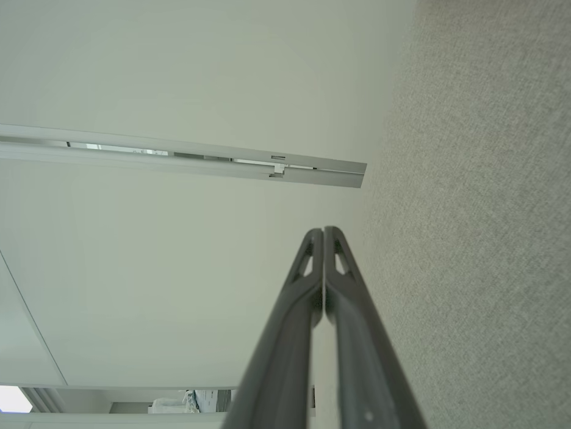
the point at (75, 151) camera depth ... 751 millimeters
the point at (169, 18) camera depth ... 608 millimeters
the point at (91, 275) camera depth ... 968 millimeters
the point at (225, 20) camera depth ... 609 millimeters
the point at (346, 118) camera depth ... 711 millimeters
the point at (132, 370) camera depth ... 1236 millimeters
